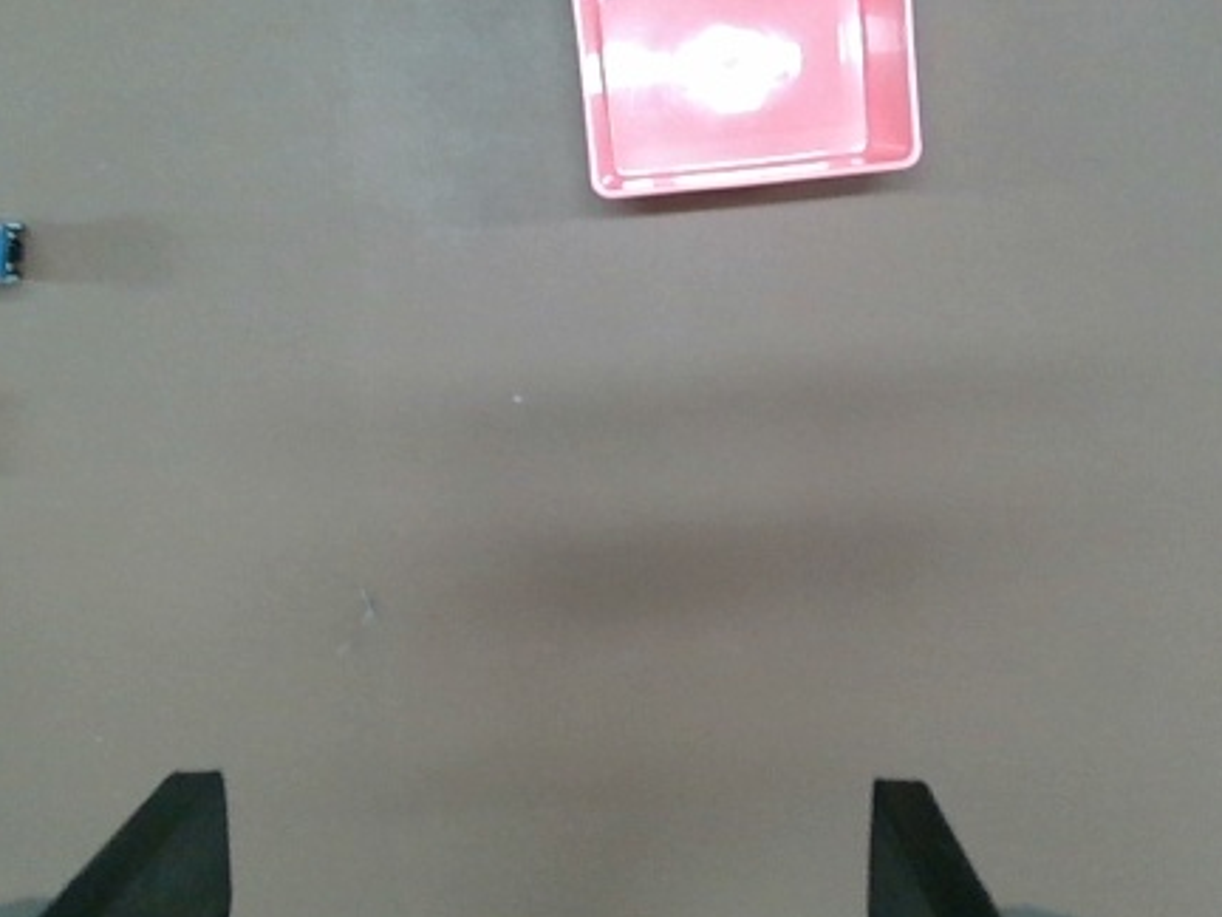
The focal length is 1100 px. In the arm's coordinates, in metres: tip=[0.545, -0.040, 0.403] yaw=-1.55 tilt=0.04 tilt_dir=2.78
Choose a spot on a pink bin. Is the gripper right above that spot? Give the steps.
Pink bin: at (748, 49)
Where the gripper would land: (616, 402)
Offset right in the picture: about 0.068 m
Offset up in the picture: about 0.174 m
Picture right, in the arm's axes = (cos(yaw), sin(yaw)) = (cos(-1.55), sin(-1.55)) = (0.021, -1.000)
Picture up, in the arm's axes = (-sin(yaw), cos(yaw)) = (1.000, 0.021)
Move = offset right * picture right + offset up * picture up = 0.068 * (0.021, -1.000) + 0.174 * (1.000, 0.021) = (0.175, -0.064) m
Target = tip + move = (0.545, -0.040) + (0.175, -0.064) = (0.720, -0.104) m
Length of the move = sqrt(0.175^2 + (-0.064)^2) = 0.186 m
Lined up (within 0.02 m)? 0.186 >= 0.02, so no
